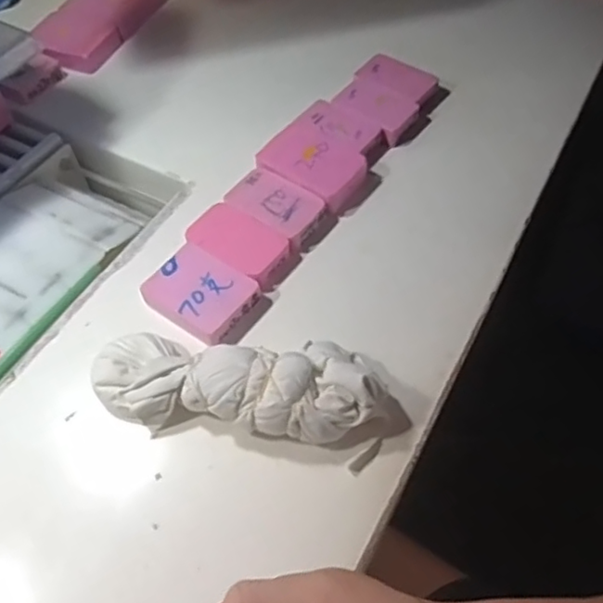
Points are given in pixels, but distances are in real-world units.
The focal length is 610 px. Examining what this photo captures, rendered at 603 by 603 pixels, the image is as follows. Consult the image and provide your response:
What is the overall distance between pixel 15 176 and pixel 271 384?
0.32 metres

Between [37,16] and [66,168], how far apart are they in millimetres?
202

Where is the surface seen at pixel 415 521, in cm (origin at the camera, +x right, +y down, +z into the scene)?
(24.2, 46.9, 129.7)

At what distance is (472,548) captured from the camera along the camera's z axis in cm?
126.3

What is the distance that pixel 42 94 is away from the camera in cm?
57.3

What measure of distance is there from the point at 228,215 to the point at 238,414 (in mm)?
169

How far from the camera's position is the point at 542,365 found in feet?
3.85

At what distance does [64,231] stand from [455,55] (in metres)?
0.41

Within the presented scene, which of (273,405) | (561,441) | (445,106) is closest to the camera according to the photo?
(273,405)

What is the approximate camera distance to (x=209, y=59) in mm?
614

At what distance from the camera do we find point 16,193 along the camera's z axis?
50.4cm

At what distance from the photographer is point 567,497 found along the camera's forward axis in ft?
3.86

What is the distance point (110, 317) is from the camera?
1.428ft

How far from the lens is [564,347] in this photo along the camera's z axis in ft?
3.74

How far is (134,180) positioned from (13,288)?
145mm

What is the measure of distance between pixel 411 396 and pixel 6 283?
11.78 inches

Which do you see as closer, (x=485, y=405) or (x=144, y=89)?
(x=144, y=89)

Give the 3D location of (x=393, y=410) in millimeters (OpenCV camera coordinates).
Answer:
(58, 69, 386)

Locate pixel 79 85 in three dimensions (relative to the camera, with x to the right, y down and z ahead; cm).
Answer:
(-21.2, -20.5, 58.0)

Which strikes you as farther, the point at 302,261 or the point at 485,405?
the point at 485,405

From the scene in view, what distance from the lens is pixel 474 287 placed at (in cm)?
44.2

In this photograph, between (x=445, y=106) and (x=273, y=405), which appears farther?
(x=445, y=106)

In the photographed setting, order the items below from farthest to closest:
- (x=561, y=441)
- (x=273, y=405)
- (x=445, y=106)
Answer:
(x=561, y=441) > (x=445, y=106) > (x=273, y=405)
